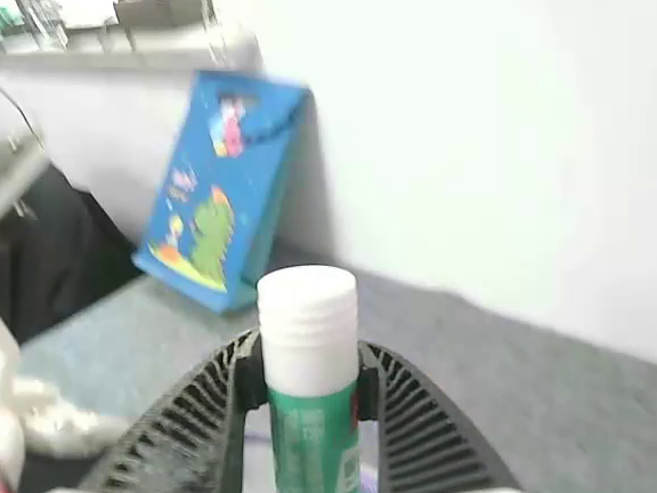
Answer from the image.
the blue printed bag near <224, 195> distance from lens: 613 mm
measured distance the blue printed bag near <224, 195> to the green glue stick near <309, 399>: 524 mm
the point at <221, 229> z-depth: 602 mm
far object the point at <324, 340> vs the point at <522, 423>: the point at <522, 423>
